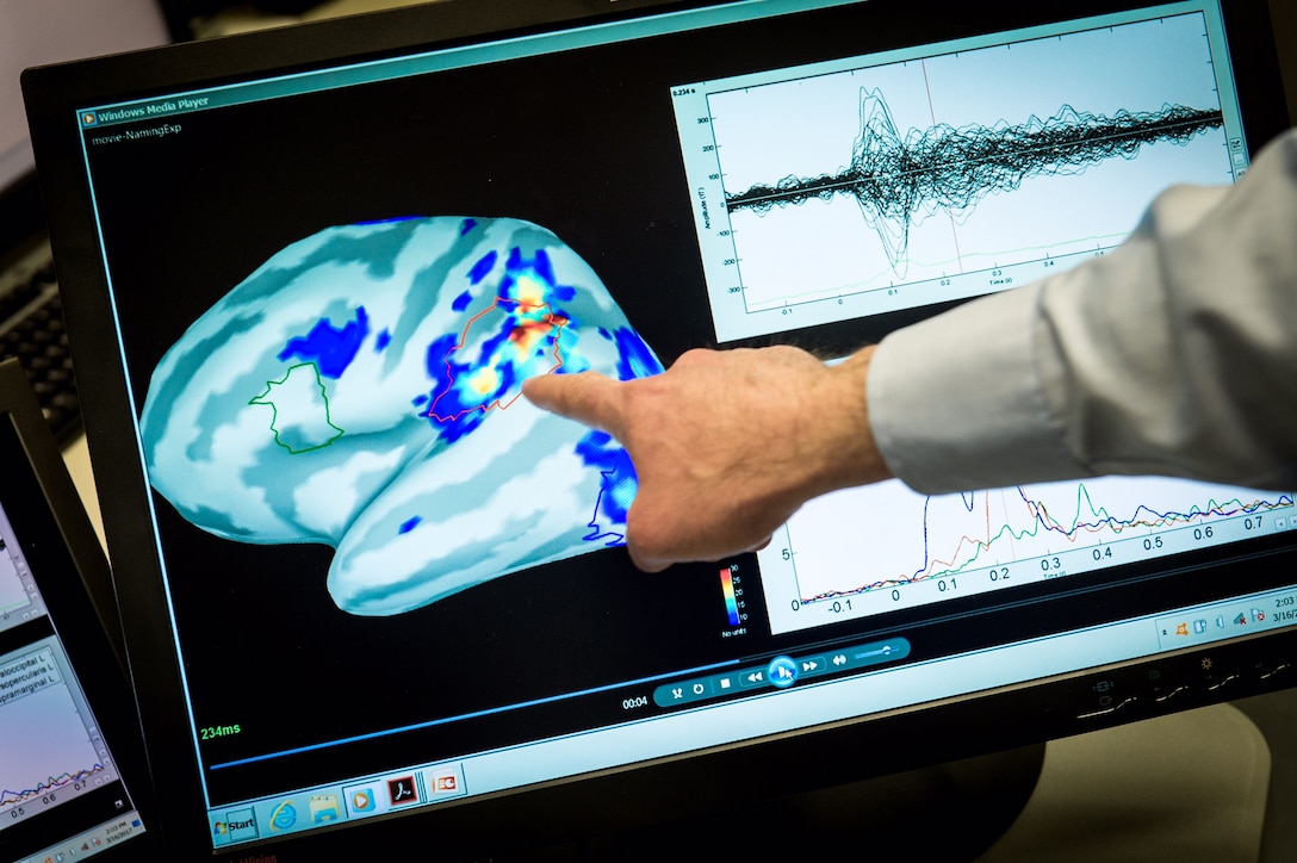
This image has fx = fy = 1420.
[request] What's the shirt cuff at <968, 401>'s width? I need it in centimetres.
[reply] 8.5 centimetres
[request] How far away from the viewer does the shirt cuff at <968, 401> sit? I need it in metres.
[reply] 0.670 metres
